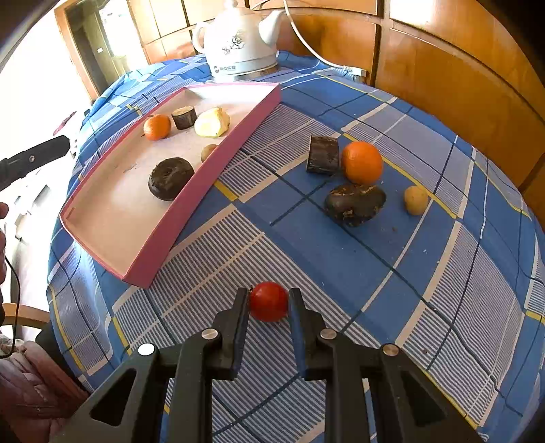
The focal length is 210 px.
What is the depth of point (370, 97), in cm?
27.1
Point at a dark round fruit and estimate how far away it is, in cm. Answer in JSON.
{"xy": [173, 172], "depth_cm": 17.1}
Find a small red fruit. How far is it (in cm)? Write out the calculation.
Pixel: (267, 297)
Endpoints: (268, 281), (268, 321)
Apparent span = 321 - 281 = 40 px
Physical span ~ 2.5 cm
Depth = focal length * physical span / apparent span = 210 * 2.5 / 40 = 13.1 cm
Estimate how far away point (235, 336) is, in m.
0.078
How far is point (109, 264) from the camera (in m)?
0.159
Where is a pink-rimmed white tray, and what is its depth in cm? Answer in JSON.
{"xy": [129, 229], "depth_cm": 17.7}
